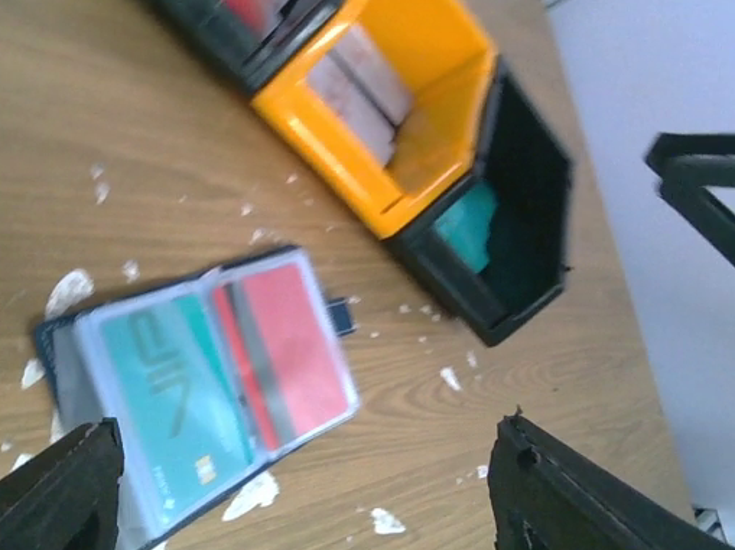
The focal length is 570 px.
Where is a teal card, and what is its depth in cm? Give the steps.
Location: (150, 396)
Edges: (149, 305), (211, 496)
Span in pixels = √((211 − 149)² + (496 − 305)²) = 201 px
Real span ≈ 8.8 cm
Depth = focal length × real span ÷ span in pixels = 570 × 8.8 ÷ 201 = 25.0 cm
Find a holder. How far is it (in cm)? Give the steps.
Location: (201, 389)
Edges: (163, 283), (241, 485)
Span in pixels = √((241 − 163)² + (485 − 283)²) = 217 px
Real span ≈ 10.0 cm
Depth = focal length × real span ÷ span in pixels = 570 × 10.0 ÷ 217 = 26.3 cm
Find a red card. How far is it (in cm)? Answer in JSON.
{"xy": [295, 347], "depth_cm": 29.7}
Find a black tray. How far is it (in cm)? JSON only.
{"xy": [533, 173], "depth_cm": 46.1}
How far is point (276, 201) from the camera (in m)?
0.339
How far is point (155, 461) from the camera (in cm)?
23.4
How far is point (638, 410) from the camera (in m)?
0.615
